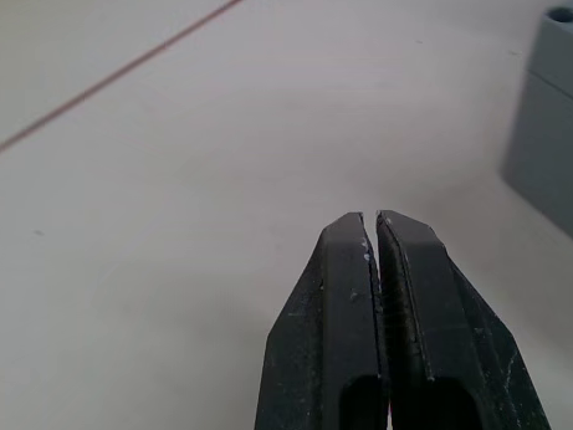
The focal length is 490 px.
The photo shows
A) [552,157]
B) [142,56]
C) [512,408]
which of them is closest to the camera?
[512,408]

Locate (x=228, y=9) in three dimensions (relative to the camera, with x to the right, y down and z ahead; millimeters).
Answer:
(-28, -98, 230)

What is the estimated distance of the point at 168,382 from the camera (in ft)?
0.40

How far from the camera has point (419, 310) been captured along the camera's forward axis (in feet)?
0.22

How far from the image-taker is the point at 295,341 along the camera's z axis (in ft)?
0.22

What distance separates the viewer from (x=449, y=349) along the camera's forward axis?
6.1cm

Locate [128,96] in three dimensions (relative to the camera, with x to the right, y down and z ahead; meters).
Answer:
(-0.063, -0.048, 0.198)

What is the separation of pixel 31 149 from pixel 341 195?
0.12 meters

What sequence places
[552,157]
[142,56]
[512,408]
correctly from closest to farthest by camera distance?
[512,408]
[552,157]
[142,56]

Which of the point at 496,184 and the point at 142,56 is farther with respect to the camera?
the point at 142,56

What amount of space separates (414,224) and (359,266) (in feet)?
0.06

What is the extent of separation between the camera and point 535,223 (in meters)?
0.14

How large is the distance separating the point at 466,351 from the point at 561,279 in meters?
0.08

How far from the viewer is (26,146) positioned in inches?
7.35

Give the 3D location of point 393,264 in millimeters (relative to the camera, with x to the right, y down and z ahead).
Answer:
(17, 8, 77)

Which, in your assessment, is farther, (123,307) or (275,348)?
(123,307)

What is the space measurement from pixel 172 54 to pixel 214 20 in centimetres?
2.9

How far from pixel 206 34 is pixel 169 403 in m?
0.16

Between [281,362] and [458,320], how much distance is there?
0.079 ft

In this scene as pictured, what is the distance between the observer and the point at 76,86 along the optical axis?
207mm

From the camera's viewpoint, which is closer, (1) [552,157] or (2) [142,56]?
(1) [552,157]

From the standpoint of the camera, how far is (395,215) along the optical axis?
9.0cm

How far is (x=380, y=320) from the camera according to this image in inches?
2.63
